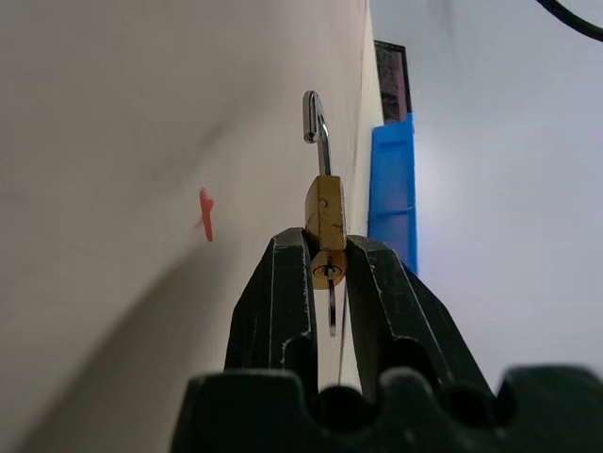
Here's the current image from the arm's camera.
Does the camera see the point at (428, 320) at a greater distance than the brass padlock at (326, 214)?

no

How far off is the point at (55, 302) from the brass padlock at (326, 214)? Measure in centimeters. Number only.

6.3

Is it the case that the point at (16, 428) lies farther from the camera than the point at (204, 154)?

no

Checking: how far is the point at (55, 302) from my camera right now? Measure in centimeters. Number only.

6.7

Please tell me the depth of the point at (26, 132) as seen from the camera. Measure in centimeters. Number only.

6.3

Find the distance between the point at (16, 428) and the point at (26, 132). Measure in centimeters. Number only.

4.9

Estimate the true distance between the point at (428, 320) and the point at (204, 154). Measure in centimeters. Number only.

7.9

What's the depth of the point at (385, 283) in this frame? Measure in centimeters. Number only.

7.3

